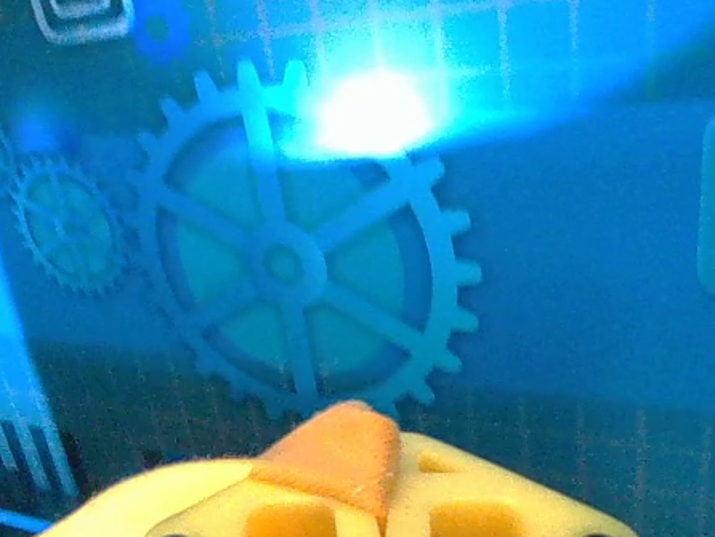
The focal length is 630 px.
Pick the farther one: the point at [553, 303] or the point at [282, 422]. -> the point at [282, 422]
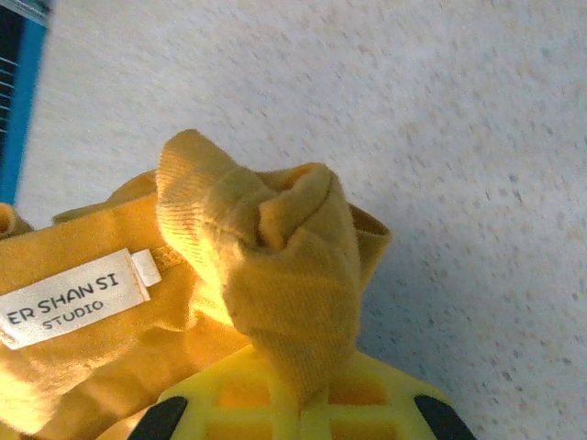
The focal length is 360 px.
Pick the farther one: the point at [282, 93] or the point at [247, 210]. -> the point at [282, 93]
